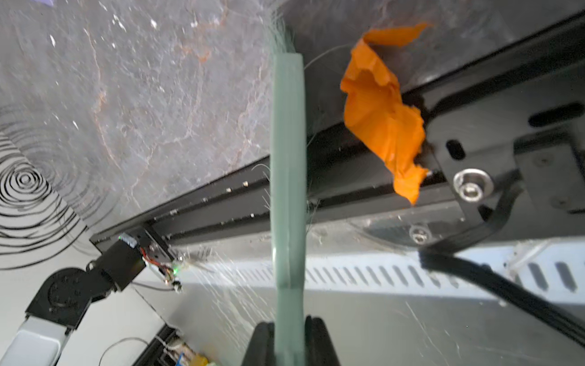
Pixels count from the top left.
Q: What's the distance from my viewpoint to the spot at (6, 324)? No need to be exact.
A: About 62 cm.
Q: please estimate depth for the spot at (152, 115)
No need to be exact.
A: About 27 cm.
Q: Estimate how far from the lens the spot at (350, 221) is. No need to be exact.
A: About 21 cm.
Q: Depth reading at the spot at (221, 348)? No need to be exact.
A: About 63 cm.
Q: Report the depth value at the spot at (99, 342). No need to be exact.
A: About 72 cm.
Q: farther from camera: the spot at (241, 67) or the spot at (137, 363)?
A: The spot at (137, 363).
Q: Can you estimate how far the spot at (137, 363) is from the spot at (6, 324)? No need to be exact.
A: About 28 cm.
